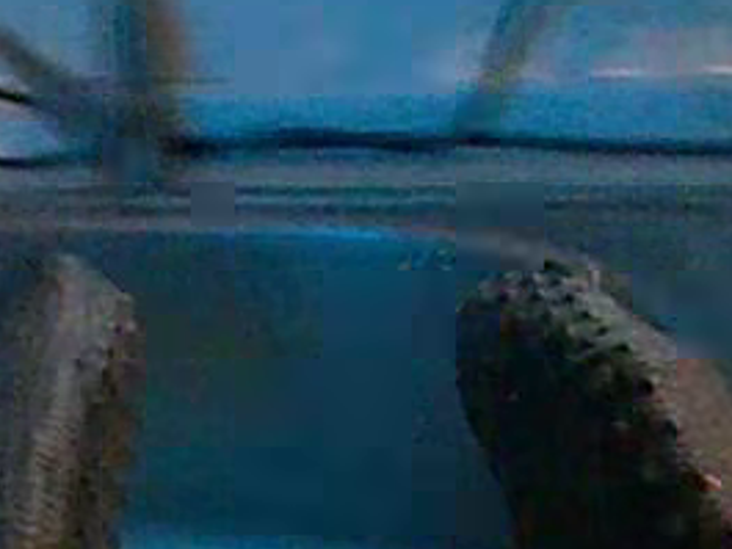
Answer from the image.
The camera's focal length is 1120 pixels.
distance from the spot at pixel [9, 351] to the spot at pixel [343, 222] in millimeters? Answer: 364
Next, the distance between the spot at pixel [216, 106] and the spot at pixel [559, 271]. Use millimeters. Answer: 441
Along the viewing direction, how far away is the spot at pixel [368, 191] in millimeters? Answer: 470
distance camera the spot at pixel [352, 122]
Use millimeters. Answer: 520
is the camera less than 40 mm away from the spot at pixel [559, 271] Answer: Nope.
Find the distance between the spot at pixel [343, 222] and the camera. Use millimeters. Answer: 441
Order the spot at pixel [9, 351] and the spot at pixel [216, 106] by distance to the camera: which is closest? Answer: spot at pixel [9, 351]
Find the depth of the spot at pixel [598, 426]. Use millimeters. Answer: 81
